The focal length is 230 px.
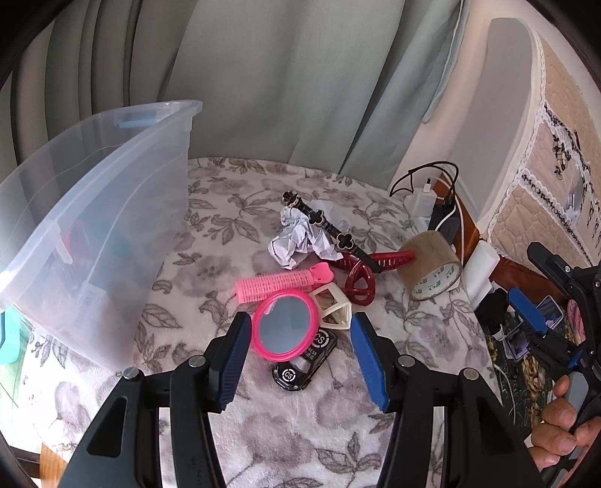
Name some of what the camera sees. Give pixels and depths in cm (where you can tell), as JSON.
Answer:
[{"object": "pink hair roller", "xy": [282, 287], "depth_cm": 23.2}, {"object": "tape roll", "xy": [431, 271]}, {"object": "pink round mirror", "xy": [285, 324]}, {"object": "black clover headband", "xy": [326, 225], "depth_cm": 21.1}, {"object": "cream clip", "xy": [332, 306], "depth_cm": 20.4}, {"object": "quilted padded panel", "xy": [551, 160]}]

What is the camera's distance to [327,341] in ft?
0.646

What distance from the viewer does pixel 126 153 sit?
10.7cm

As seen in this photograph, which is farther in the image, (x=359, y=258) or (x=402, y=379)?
(x=359, y=258)

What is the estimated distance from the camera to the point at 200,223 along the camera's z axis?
11.87 inches

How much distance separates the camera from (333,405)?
0.177 metres

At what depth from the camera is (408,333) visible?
24.4 cm

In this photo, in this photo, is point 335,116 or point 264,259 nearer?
point 264,259

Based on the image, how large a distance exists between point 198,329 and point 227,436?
0.106 metres

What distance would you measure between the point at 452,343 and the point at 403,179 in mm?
380

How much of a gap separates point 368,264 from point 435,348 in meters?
0.140

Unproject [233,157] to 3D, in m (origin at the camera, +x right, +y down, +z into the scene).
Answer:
(-0.136, -0.205, 0.428)

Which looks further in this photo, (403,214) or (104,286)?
(403,214)

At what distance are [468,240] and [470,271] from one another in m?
0.055

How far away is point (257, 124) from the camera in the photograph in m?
0.377

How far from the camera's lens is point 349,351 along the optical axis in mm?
218

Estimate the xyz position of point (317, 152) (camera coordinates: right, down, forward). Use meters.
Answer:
(0.036, -0.205, 0.415)

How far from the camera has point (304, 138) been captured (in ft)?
1.280
